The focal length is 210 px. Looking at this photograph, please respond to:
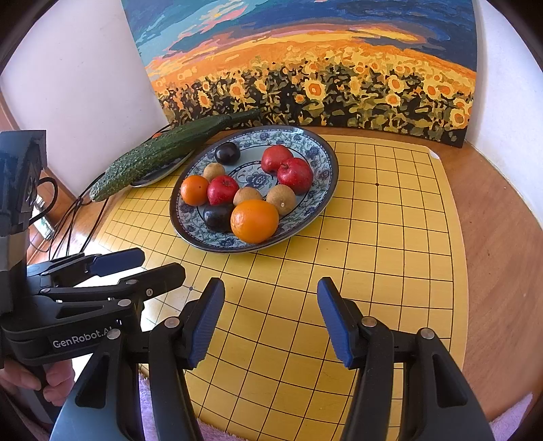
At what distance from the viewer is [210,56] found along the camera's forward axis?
207 millimetres

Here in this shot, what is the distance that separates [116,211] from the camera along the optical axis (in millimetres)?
266

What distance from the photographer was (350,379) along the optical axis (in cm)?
10.1

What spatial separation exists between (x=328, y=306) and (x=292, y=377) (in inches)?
2.52

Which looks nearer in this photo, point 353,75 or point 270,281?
point 270,281

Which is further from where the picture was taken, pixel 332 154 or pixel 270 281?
pixel 332 154

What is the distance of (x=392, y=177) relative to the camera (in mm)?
180

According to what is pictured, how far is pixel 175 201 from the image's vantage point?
0.671 feet

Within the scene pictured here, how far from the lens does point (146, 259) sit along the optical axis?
195 mm

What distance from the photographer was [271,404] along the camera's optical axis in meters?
0.102

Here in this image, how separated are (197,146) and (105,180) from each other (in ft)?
0.532

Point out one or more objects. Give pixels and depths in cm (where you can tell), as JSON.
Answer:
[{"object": "long dark green gourd", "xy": [162, 152], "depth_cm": 23.4}, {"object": "yellow gridded board", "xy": [390, 237], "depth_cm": 14.8}, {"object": "blue-patterned plate", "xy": [322, 159], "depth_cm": 19.5}, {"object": "brown table", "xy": [502, 254]}]

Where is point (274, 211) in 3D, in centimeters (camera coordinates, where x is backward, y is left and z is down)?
(-14.7, -0.1, -1.1)

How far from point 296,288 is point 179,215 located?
0.133 meters

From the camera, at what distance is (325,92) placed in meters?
0.216

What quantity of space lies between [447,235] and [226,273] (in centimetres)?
19.4

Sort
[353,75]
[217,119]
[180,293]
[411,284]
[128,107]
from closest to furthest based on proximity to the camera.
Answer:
[411,284] → [180,293] → [353,75] → [217,119] → [128,107]

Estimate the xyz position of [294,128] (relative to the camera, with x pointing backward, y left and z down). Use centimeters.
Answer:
(-22.5, -2.6, -11.6)
